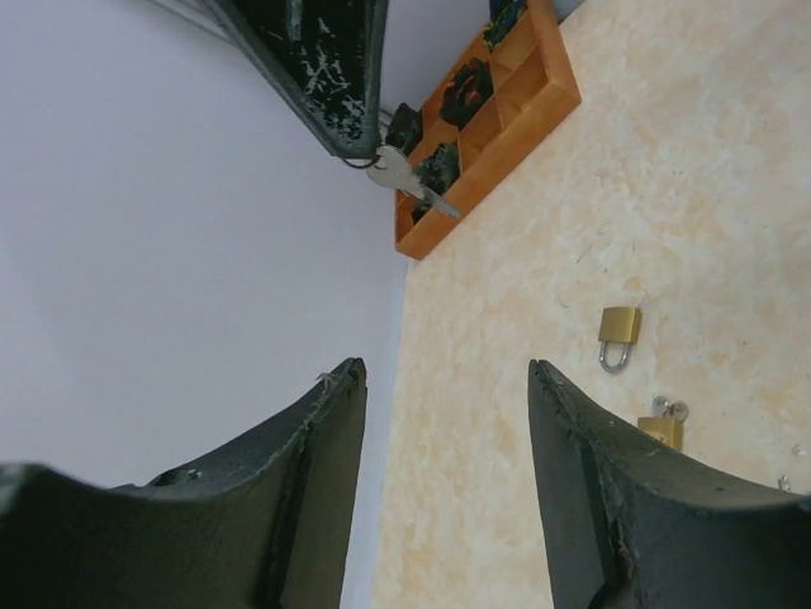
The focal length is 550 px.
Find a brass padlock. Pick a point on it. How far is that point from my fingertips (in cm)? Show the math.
Where the fingertips would meet: at (446, 376), depth: about 14.9 cm
Brass padlock: at (621, 317), depth: about 47.7 cm
Ahead = object depth - fingertip depth = 47.7 - 14.9 = 32.8 cm
Right of the fingertips: about 15.3 cm
Down from the fingertips: about -0.8 cm
Distance = sqrt(ahead^2 + right^2 + down^2) = sqrt(32.8^2 + 15.3^2 + (-0.8)^2) = 36.2 cm
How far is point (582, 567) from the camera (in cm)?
9.1
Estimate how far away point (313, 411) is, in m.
0.104
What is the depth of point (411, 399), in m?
0.761
